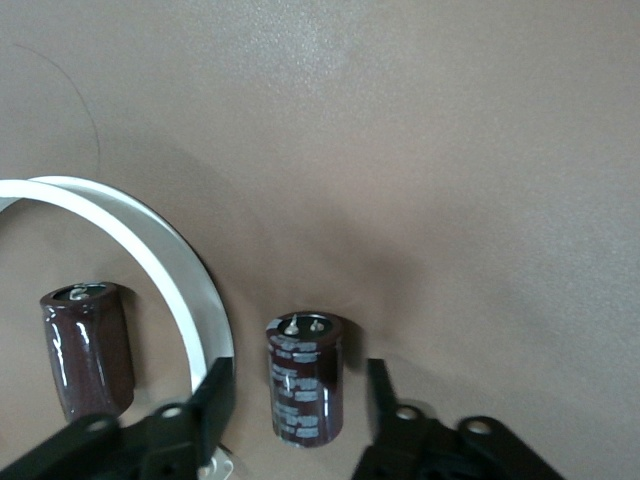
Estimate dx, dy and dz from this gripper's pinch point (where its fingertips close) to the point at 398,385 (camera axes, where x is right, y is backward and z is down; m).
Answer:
(0.043, -0.002, -0.001)

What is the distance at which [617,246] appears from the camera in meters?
0.134

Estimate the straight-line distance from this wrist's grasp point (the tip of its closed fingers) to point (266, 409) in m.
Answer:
0.032

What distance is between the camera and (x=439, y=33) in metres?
0.130

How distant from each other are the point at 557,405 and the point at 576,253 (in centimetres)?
6.3

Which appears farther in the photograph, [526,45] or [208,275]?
[208,275]

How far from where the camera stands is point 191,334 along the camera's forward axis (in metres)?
0.153

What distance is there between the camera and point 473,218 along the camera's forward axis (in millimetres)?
142

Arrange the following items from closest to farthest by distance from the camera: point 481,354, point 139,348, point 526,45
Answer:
point 526,45 → point 481,354 → point 139,348

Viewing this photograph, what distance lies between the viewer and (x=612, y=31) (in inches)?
4.70

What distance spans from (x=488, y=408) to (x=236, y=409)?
116 millimetres

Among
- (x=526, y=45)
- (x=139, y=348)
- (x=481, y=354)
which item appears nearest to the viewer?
(x=526, y=45)

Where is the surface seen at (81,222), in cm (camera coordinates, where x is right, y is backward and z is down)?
(-11.4, -18.2, -1.0)

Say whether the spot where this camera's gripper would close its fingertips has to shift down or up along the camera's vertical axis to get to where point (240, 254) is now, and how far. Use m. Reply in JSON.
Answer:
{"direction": "up", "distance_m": 0.058}

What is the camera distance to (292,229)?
0.159 meters

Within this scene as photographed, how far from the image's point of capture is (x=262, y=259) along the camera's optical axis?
16.6 cm

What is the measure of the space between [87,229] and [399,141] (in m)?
0.149

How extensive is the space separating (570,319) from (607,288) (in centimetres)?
1.7

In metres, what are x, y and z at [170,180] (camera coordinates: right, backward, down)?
(-0.066, -0.166, -0.027)

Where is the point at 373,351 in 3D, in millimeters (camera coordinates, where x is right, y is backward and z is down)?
(21, -165, 46)

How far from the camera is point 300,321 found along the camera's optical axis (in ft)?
0.509

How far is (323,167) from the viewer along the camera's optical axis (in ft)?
0.492

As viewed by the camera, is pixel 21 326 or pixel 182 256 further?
pixel 21 326

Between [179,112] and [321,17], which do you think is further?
[179,112]

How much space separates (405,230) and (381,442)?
78 mm

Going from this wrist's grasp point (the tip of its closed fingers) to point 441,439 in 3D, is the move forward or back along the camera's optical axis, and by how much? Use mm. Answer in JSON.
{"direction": "back", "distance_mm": 55}

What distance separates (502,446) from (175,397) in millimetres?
158
